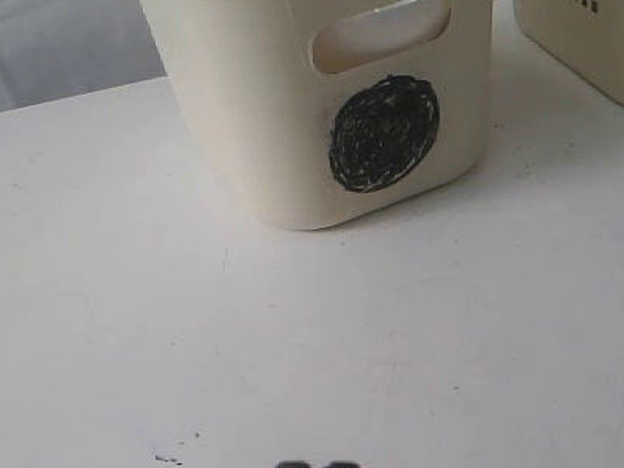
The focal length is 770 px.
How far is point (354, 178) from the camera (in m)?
0.442
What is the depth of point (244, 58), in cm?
38.0
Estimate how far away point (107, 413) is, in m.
0.374
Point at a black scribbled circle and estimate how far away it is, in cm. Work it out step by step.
Pixel: (384, 131)
Opposite edges: (330, 163), (437, 104)
Span in pixels = sqrt((437 - 330)^2 + (163 - 104)^2) = 122 px
Physical span: about 6.9 cm
Depth = focal length * physical span / span in pixels = 770 * 6.9 / 122 = 43.5 cm
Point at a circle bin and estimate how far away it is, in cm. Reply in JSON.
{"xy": [326, 134], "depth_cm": 41.7}
